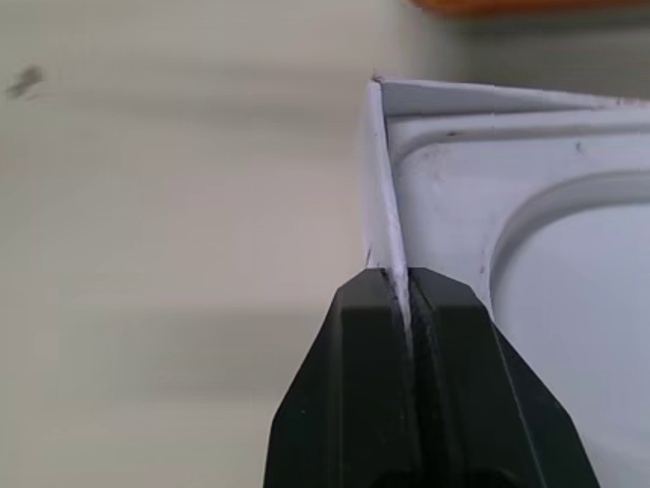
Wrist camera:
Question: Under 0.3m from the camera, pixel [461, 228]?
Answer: yep

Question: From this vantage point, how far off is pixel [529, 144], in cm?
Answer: approximately 11.6cm

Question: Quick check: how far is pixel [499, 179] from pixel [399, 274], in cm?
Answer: approximately 3.7cm

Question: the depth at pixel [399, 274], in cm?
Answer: approximately 8.7cm

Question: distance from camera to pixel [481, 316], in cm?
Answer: approximately 7.4cm

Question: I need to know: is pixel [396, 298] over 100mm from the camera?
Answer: nope

